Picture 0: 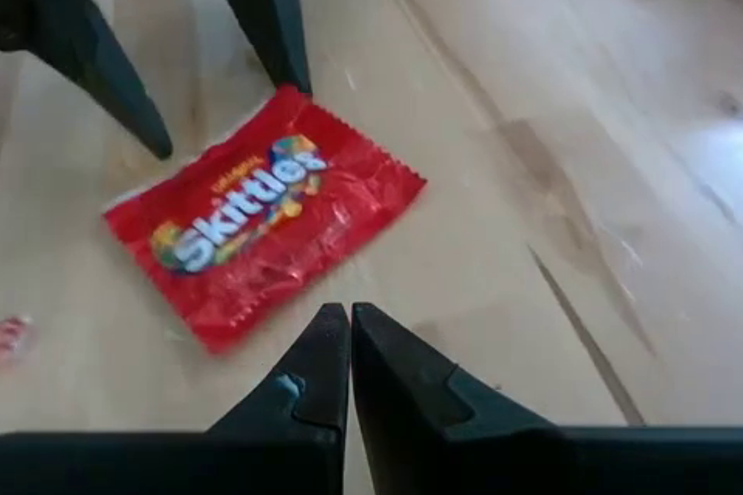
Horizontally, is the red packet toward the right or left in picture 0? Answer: left
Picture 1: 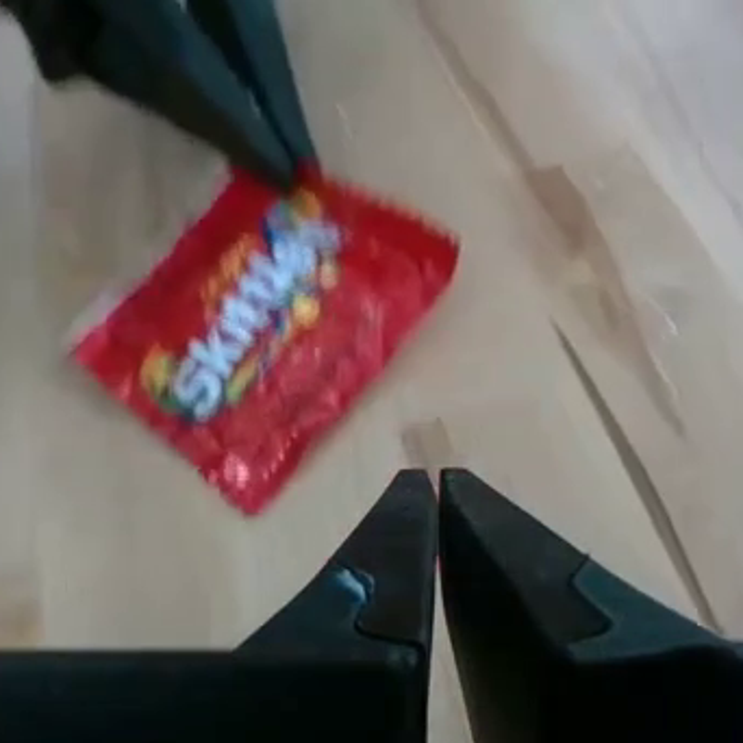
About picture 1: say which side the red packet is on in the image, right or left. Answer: left
